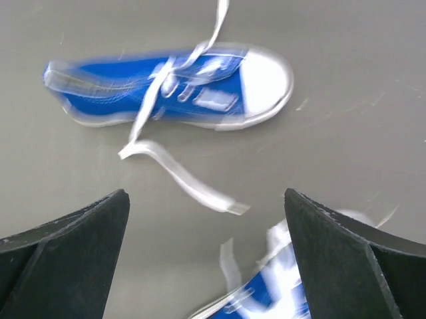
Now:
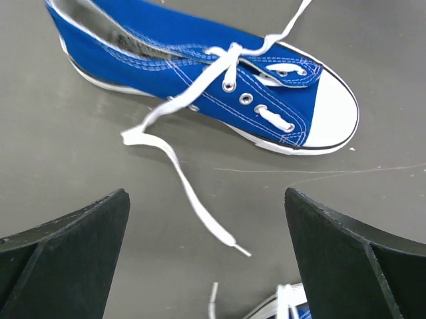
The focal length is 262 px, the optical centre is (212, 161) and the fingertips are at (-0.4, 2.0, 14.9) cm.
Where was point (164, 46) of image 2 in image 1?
[122, 85]
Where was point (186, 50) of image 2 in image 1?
[135, 82]
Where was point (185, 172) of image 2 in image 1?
[170, 165]
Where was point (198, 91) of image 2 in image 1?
[150, 105]
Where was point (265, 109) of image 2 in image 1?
[200, 100]
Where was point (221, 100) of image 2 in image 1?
[169, 105]
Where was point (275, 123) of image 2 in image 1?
[212, 107]
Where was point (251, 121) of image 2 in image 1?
[196, 113]
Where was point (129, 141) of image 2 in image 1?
[123, 156]
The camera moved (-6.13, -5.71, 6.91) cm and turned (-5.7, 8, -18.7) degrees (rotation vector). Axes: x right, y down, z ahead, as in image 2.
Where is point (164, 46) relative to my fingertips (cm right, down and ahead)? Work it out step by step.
Same point in image 1: (122, 85)
Lens distortion: small
Corrected for the turn = (122, 85) rotated by (5.7, -8, 18.7) degrees = (112, 17)
Shift in x = 112 - 164 = -52 px
Pixels from centre = 112 - 212 = -100 px
Depth = (focal length * move right - pixels from centre * move ahead) / shift = (262 * (-6.13) - (-100) * 6.91) / (-52) = (-1606.06 - (-691)) / (-52) = -915.06 / (-52) = 17.6 cm
Right of the camera = (x - centre x) * depth / focal length = (164 - 212) * 17.6 / 262 = -3.2 cm
Down from the camera = (y - centre y) * depth / focal length = (46 - 161) * 17.6 / 262 = -7.7 cm
From the fingertips = (right, down, depth) - fingertips = (-3.2, -7.7, 17.6) - (-0.4, 2.0, 14.9) = (-2.8, -9.7, 2.7) cm
If I closed now, would that point be between the fingertips? no
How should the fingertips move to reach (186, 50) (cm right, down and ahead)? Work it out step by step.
Same point in image 1: (135, 82)
Lens distortion: small
Corrected for the turn = (135, 82) rotated by (5.7, -8, 18.7) degrees = (127, 20)
Shift in x = 127 - 186 = -59 px
Pixels from centre = 127 - 212 = -85 px
Depth = (focal length * move right - pixels from centre * move ahead) / shift = (262 * (-6.13) - (-85) * 6.91) / (-59) = (-1606.06 - (-587.35)) / (-59) = -1018.71 / (-59) = 17.3 cm
Right of the camera = (x - centre x) * depth / focal length = (186 - 212) * 17.3 / 262 = -1.7 cm
Down from the camera = (y - centre y) * depth / focal length = (50 - 161) * 17.3 / 262 = -7.3 cm
From the fingertips = (right, down, depth) - fingertips = (-1.7, -7.3, 17.3) - (-0.4, 2.0, 14.9) = (-1.3, -9.3, 2.4) cm
If I closed now, would that point be between the fingertips? no
